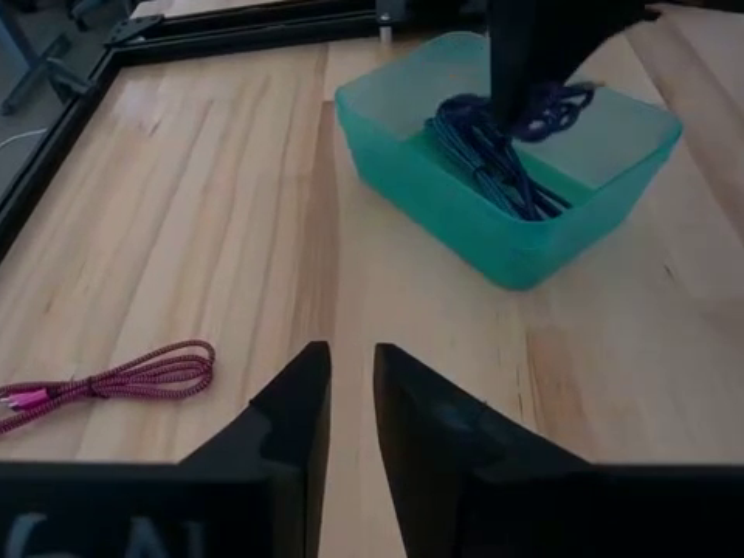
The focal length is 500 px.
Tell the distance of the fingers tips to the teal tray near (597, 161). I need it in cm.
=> 30.9 centimetres
